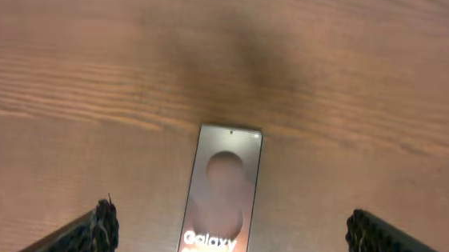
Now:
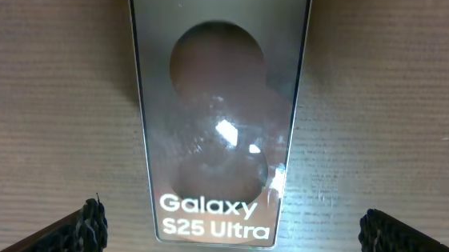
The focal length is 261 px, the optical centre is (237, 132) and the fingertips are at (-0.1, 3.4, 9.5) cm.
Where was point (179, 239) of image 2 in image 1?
out of view
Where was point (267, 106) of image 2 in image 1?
[244, 187]
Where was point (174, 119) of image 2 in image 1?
[203, 189]
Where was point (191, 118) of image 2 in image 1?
[211, 191]
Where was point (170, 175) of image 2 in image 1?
[194, 218]
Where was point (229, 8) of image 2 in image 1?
[232, 146]
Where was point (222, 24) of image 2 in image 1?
[229, 152]
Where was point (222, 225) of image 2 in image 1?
out of view
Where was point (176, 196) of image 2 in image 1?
[194, 233]
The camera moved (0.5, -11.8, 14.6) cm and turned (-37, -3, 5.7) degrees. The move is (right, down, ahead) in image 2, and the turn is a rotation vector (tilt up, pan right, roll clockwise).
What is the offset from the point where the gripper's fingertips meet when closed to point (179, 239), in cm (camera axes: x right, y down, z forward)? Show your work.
In image 1: out of view, so can't triangulate
Depth ≈ 16.6 cm
Right of the camera = (x - centre x) * depth / focal length = (179 - 237) * 16.6 / 261 = -3.7 cm
Down from the camera = (y - centre y) * depth / focal length = (239 - 132) * 16.6 / 261 = 6.8 cm
Offset = (right, down, depth) - fingertips = (-3.7, 6.8, 16.6) - (-0.1, 3.4, 9.5) = (-3.6, 3.4, 7.1) cm
Would the fingertips close on that exact spot? no
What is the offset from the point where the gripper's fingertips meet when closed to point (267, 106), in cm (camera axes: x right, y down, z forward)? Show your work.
In image 1: (244, 187)
Lens distortion: small
With the camera's turn undone = (244, 187) rotated by (37, 3, -5.7) degrees = (256, 8)
Disparity in y = 8 - 106 = -98 px
Pixels from centre = 8 - 132 = -124 px
Depth = (focal length * move down - pixels from centre * move ahead) / disparity = (261 * (-11.8) - (-124) * 14.6) / (-98) = (-3079.8 - (-1810.4)) / (-98) = -1269.4 / (-98) = 13.0 cm
Right of the camera = (x - centre x) * depth / focal length = (267 - 237) * 13.0 / 261 = 1.5 cm
Down from the camera = (y - centre y) * depth / focal length = (106 - 132) * 13.0 / 261 = -1.3 cm
Offset = (right, down, depth) - fingertips = (1.5, -1.3, 13.0) - (-0.1, 3.4, 9.5) = (1.6, -4.7, 3.5) cm
Would the fingertips close on that exact spot? no
